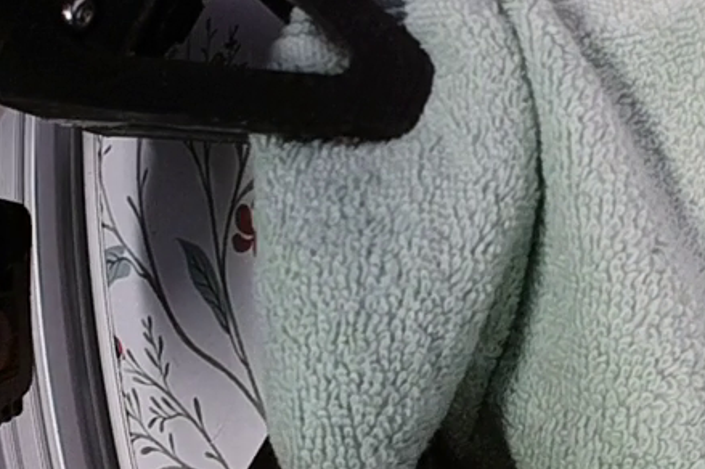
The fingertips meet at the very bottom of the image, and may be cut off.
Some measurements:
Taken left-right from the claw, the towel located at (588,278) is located 36 mm right.
